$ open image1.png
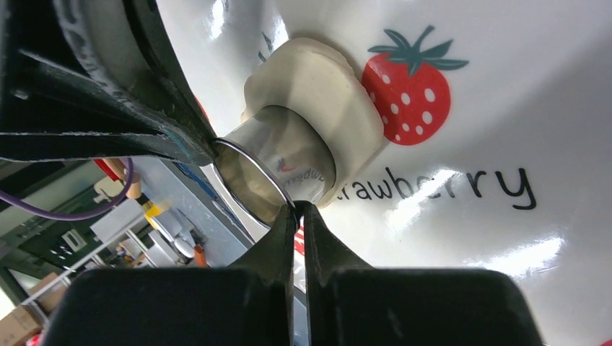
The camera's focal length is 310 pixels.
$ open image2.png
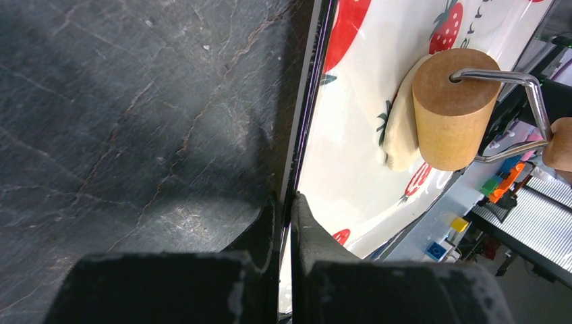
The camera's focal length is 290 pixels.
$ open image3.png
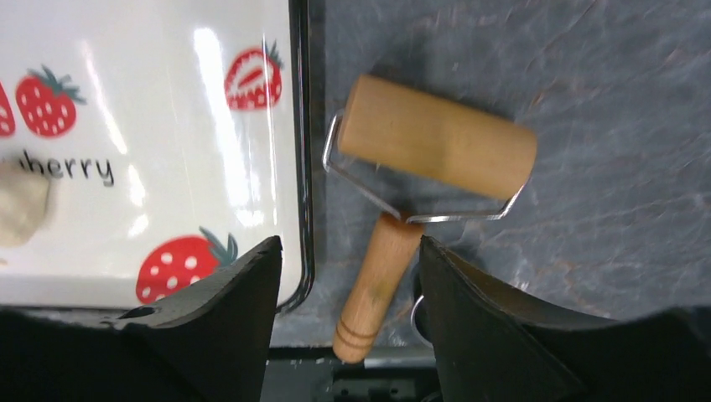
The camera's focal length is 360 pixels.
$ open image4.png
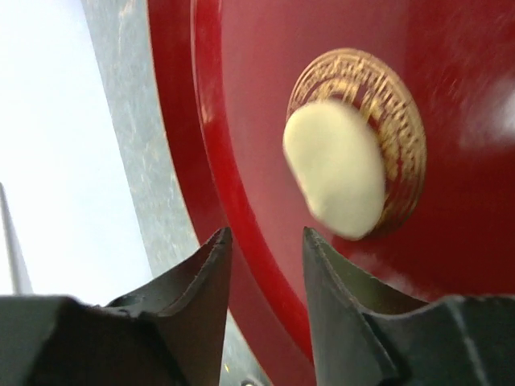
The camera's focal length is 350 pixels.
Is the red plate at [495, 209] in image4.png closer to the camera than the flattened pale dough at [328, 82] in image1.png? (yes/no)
yes
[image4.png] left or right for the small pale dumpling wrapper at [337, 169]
right
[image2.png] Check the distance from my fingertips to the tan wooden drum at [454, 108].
100 millimetres
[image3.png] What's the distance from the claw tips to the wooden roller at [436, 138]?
66 millimetres
